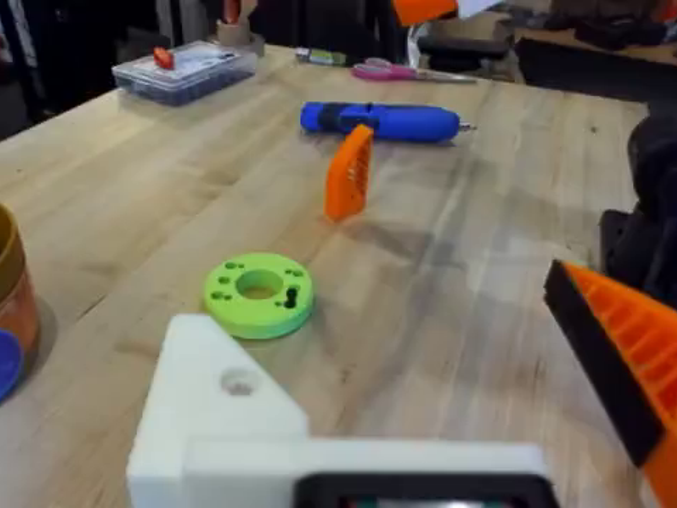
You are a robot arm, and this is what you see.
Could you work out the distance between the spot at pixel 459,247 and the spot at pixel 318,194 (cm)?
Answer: 16.5
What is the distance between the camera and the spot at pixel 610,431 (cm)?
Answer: 34.7
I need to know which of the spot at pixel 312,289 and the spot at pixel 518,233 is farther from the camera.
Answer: spot at pixel 518,233
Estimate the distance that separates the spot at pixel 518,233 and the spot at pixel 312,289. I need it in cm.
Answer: 24.0
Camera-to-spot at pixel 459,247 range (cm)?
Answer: 50.5
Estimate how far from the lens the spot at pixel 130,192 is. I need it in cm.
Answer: 54.6
